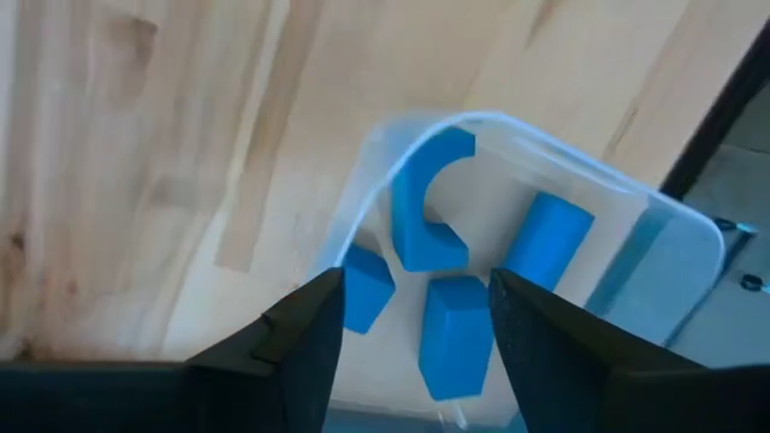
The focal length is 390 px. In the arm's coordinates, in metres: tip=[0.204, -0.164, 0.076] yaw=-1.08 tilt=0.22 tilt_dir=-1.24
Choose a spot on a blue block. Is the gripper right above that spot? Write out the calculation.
Blue block: pixel (458, 338)
Going straight down, the gripper lands at: (367, 190)
Gap right in the image ≈ 0.040 m
Gap up in the image ≈ -0.071 m
Image right, in the arm's axes = (cos(yaw), sin(yaw)) = (cos(-1.08), sin(-1.08)) = (0.471, -0.882)
Image up, in the arm's axes = (-sin(yaw), cos(yaw)) = (0.882, 0.471)
Move = gap right · image right + gap up · image up = 0.040 · (0.471, -0.882) + (-0.071) · (0.882, 0.471) = (-0.044, -0.069) m
New position = tip + move = (0.204, -0.164) + (-0.044, -0.069) = (0.160, -0.233) m
Length of the move = √((-0.044)² + (-0.069)²) = 0.082 m
Lined up (within 0.02 m)? 0.082 ≥ 0.02, so no
